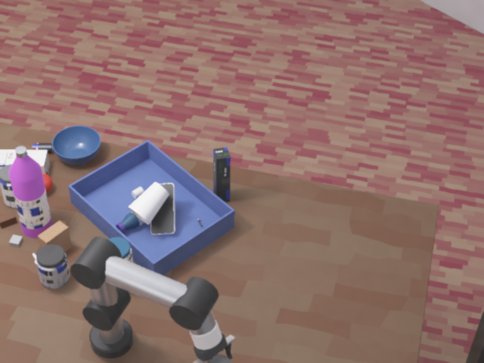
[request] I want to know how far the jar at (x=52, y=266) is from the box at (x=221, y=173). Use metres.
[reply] approximately 0.56 meters
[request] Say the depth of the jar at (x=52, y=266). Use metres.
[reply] approximately 2.45 meters
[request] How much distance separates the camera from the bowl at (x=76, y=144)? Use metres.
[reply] approximately 2.91 meters
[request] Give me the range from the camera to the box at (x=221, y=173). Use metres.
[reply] approximately 2.67 meters
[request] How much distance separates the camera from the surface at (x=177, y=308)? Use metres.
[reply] approximately 2.12 meters
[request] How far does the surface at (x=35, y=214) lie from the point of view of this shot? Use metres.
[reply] approximately 2.58 meters
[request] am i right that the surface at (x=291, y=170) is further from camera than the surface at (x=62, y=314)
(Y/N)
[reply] Y
